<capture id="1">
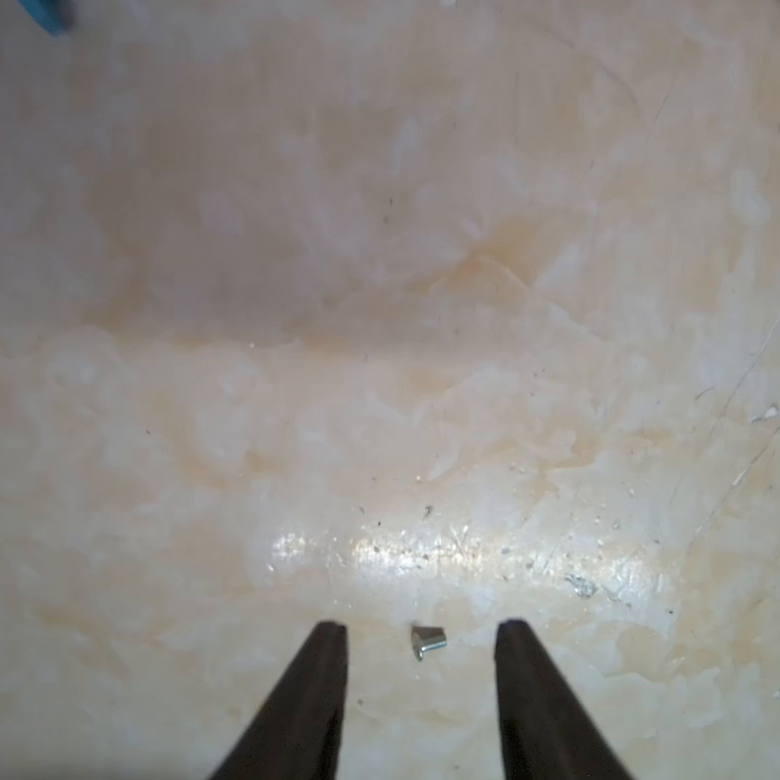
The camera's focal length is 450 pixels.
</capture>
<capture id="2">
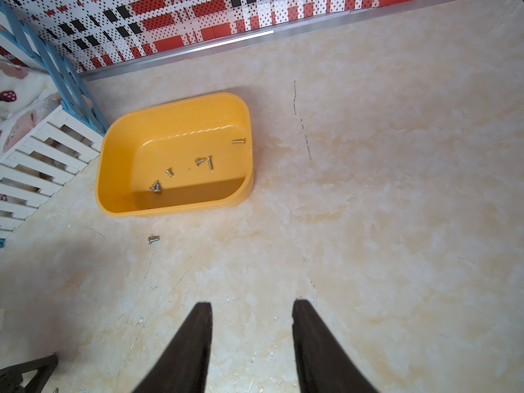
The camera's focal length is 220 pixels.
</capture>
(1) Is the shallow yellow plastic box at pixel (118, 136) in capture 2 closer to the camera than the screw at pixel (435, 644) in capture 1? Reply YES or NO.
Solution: NO
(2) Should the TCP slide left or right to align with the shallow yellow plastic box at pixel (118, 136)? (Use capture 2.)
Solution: Left
